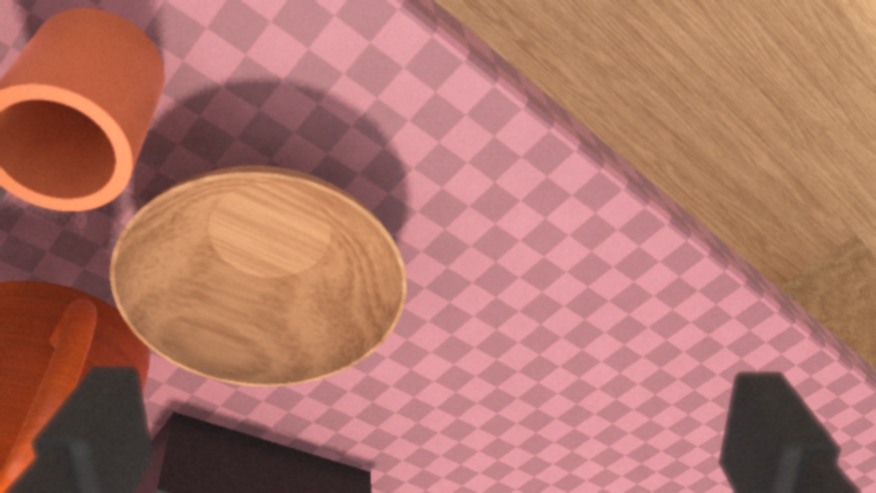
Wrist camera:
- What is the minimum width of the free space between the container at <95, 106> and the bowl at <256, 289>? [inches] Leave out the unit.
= 0.5
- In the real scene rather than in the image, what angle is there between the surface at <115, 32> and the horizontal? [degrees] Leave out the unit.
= 90
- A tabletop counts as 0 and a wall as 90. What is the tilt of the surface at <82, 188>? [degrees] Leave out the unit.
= 90
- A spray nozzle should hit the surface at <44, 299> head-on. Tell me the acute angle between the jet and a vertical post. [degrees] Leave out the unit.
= 88
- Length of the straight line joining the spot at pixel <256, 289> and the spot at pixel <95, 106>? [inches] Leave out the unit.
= 4.9
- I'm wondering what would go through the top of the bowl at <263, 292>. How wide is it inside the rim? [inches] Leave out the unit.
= 4.0
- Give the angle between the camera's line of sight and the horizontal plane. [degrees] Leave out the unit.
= 50
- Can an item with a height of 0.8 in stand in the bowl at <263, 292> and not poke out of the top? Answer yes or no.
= Yes.
